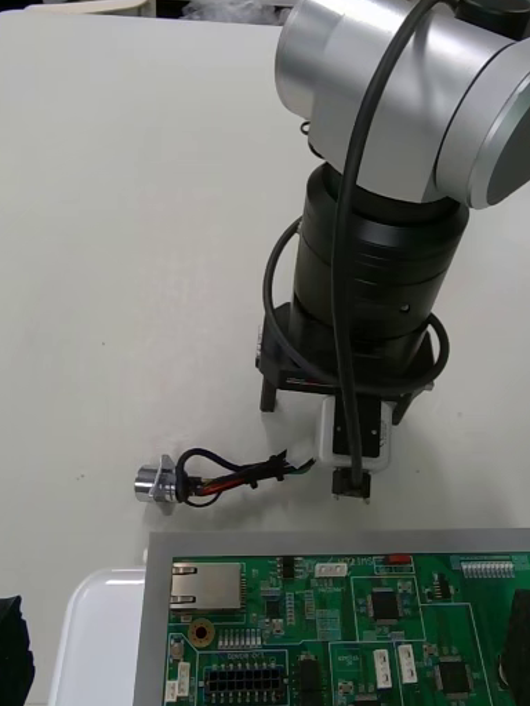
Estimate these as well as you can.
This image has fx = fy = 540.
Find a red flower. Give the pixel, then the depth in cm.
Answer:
No red flower in view, so I can't say.
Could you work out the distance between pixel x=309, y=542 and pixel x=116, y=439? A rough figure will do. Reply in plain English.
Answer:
Best guess: 24 cm.
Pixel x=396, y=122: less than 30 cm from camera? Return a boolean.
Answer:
True
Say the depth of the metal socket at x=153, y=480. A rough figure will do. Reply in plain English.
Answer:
38 cm, roughly.
